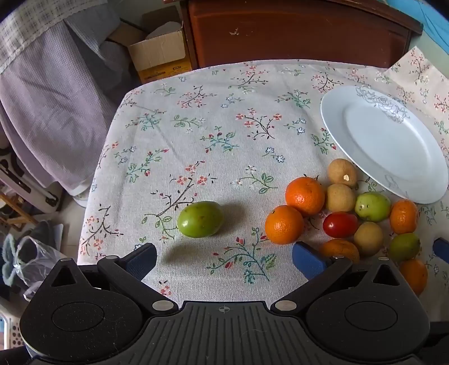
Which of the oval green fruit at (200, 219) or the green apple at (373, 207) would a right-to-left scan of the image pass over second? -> the oval green fruit
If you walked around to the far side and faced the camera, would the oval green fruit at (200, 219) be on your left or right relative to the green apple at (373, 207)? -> right
